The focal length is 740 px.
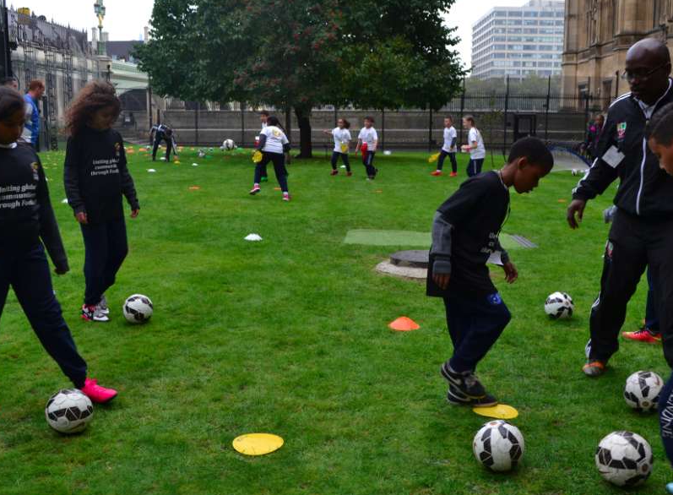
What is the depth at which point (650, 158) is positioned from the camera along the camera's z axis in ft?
15.7

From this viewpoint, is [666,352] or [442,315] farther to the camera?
[442,315]

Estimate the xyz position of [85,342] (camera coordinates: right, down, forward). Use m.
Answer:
(-2.17, 0.82, 6.49)

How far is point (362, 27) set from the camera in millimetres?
31076

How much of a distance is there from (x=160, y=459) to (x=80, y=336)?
272cm

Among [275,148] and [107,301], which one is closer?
[107,301]

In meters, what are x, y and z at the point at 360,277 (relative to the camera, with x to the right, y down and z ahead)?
(0.30, 0.36, 9.05)

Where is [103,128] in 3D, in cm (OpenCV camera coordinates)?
(-205, -104, 656)

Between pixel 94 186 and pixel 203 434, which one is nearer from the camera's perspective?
pixel 203 434

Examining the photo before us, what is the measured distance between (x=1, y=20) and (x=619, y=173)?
2012 cm

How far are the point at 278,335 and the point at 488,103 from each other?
4050 centimetres

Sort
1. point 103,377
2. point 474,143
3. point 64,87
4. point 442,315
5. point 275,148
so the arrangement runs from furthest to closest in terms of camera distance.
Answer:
point 64,87 → point 474,143 → point 275,148 → point 442,315 → point 103,377

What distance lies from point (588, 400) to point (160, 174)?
19979 mm

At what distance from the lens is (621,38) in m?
38.8

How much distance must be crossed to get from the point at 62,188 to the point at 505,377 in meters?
15.3

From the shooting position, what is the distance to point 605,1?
4249 centimetres

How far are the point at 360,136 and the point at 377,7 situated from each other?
11.2m

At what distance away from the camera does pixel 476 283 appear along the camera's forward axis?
477 centimetres

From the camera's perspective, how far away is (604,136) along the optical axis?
534 cm

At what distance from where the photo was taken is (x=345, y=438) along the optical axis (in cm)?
454

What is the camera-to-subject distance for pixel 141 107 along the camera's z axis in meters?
72.4

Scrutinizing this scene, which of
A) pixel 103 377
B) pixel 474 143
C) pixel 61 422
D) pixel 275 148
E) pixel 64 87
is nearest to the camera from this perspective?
pixel 61 422

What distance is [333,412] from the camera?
16.3ft
